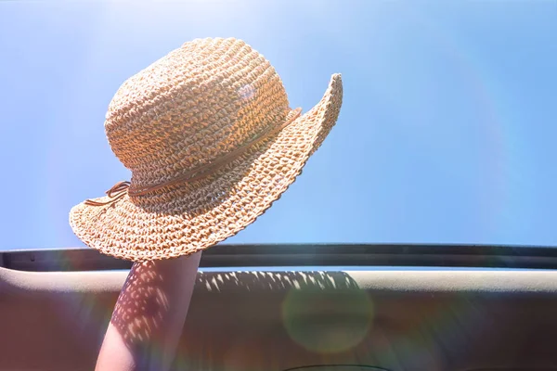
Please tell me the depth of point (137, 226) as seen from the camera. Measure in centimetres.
~60.3 cm.

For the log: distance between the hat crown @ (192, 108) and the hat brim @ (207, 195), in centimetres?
~9.2 cm.

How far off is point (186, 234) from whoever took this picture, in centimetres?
~55.8 cm.

